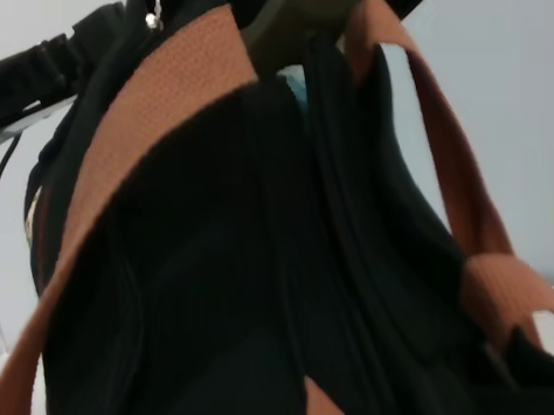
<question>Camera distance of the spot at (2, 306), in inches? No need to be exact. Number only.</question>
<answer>29</answer>
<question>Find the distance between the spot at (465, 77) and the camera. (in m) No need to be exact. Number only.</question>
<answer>0.63</answer>
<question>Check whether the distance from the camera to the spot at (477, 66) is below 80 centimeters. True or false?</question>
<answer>True</answer>
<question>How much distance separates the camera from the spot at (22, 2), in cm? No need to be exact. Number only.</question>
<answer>72</answer>
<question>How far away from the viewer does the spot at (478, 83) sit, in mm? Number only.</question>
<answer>619</answer>
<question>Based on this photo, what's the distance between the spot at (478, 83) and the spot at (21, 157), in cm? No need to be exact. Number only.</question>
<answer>45</answer>
